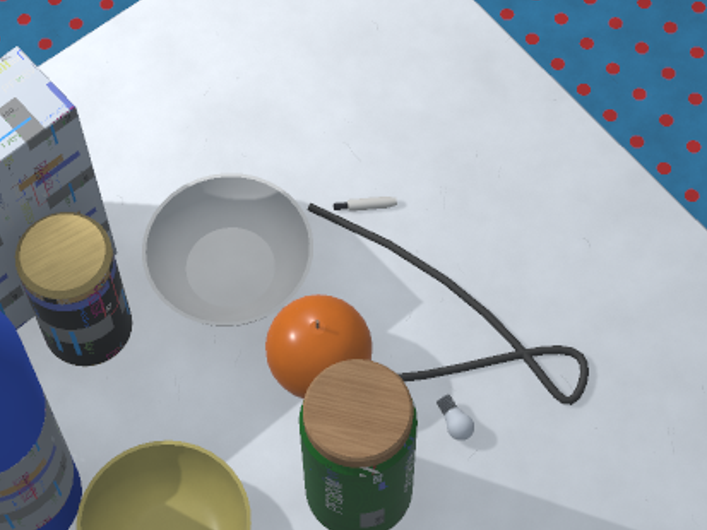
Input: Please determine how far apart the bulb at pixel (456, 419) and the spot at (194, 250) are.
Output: Around 0.24 metres, point to point.
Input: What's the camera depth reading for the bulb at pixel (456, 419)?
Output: About 1.23 metres from the camera.
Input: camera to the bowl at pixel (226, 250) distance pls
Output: That's 1.31 metres.
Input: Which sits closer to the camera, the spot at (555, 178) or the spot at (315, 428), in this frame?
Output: Going with the spot at (315, 428).
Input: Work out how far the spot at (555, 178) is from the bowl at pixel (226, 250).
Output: Somewhere around 0.25 metres.
